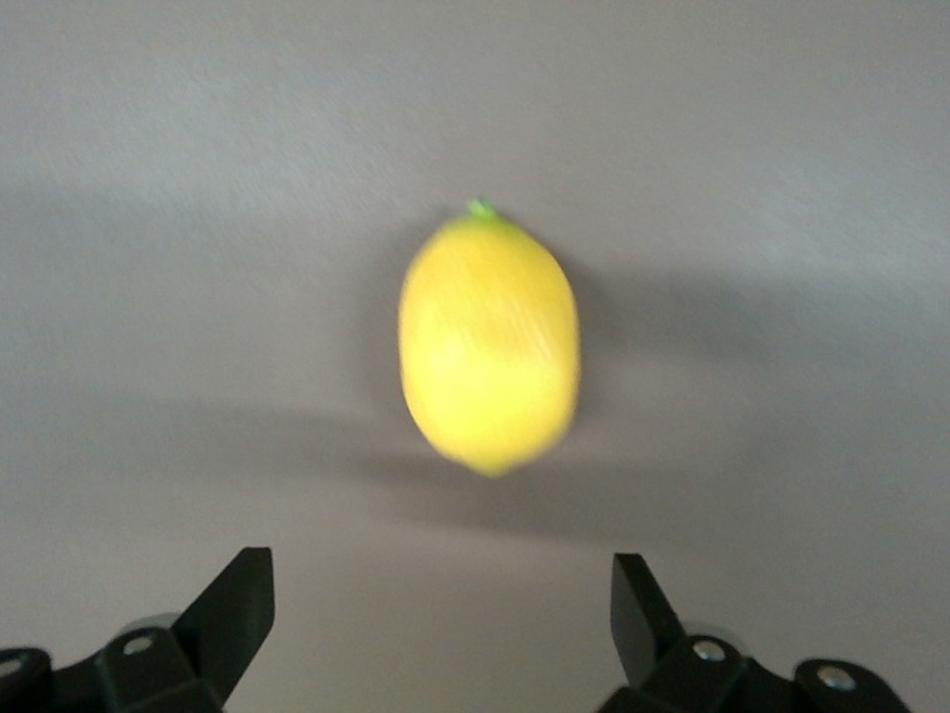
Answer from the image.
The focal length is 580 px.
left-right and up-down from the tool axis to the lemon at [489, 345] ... 1.3cm to the right, 6.7cm up
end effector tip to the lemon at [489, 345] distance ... 6.9cm
